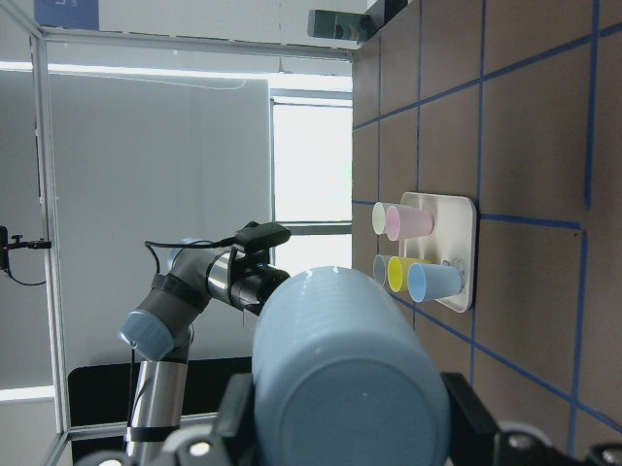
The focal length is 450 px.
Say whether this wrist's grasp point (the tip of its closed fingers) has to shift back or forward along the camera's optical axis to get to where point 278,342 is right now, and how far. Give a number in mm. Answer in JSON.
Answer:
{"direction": "back", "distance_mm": 19}

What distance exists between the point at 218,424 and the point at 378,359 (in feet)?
0.154

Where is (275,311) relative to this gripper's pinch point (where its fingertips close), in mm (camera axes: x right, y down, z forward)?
(-26, -30, 8)

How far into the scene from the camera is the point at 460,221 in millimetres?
862

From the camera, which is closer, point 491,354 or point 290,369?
point 290,369

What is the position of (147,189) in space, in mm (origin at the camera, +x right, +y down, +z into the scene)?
(-844, -202, 2240)

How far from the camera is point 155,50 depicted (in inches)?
53.87

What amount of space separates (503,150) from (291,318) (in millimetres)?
687

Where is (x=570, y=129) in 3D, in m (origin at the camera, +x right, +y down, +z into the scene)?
(0.340, -0.135, 0.600)

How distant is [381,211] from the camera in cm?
107.2

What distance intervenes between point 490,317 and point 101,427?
1.188 meters

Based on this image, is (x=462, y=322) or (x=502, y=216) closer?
(x=502, y=216)

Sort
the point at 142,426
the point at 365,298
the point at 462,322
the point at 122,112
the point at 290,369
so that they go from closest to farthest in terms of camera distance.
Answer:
the point at 290,369 < the point at 365,298 < the point at 142,426 < the point at 462,322 < the point at 122,112

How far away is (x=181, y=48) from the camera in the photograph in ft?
4.324

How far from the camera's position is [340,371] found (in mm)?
125

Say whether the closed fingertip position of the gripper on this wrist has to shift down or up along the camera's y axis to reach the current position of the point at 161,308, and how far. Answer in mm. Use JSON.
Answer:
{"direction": "down", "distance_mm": 47}

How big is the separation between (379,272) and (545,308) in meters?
0.473

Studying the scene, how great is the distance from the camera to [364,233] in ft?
4.578

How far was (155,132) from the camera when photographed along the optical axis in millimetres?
2218

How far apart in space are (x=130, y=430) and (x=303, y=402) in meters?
0.660

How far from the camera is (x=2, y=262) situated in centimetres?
115.8

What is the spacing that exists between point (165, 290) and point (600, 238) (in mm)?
575

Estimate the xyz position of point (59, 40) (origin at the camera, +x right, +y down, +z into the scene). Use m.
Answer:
(-0.708, -0.525, 1.232)

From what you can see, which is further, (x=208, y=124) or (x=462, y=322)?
(x=208, y=124)

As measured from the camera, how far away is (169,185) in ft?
7.424

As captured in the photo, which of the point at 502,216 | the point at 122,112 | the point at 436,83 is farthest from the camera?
the point at 122,112

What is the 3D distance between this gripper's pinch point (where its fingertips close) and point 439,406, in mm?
42
